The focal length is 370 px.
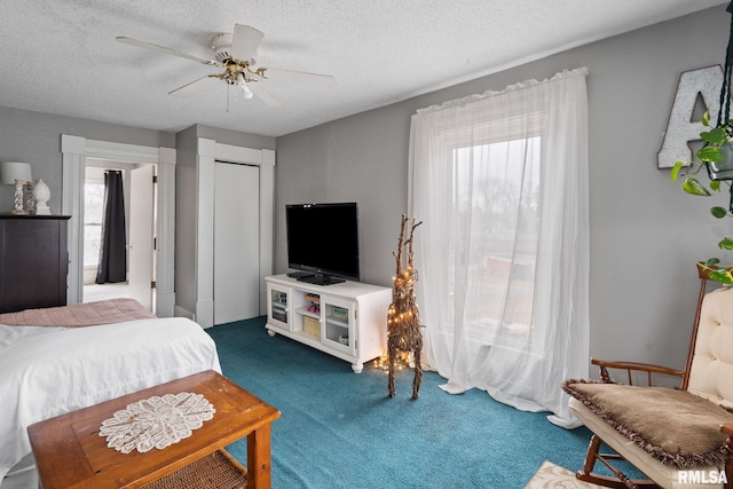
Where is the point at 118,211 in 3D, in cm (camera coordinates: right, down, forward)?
(-471, -63, 696)

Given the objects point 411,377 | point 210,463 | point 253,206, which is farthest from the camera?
point 253,206

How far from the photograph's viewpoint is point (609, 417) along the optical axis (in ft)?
5.04

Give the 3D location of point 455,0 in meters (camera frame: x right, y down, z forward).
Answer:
(0.45, -1.23, 1.85)

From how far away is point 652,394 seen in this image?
1.62m

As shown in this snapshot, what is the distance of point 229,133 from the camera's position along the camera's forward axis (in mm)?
4461

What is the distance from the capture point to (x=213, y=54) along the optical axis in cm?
246

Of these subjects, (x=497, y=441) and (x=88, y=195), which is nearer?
(x=497, y=441)

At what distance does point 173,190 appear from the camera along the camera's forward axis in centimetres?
461

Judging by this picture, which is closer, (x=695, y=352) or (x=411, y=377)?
(x=695, y=352)

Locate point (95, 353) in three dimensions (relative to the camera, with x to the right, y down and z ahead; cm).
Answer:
(-134, 54, 182)

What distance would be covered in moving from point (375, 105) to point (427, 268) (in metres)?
1.66

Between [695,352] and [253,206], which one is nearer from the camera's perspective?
[695,352]

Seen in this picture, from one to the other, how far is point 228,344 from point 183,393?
2223 millimetres

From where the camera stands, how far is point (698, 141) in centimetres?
190

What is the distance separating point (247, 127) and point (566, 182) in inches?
139

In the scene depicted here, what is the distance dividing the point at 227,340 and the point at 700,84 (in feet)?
13.9

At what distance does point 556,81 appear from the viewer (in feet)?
7.79

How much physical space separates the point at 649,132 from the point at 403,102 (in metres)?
1.92

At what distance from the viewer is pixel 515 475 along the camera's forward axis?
1.86m

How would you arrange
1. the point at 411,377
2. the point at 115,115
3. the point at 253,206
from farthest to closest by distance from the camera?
the point at 253,206 → the point at 115,115 → the point at 411,377

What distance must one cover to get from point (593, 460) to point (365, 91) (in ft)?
9.66

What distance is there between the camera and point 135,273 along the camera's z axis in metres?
5.00
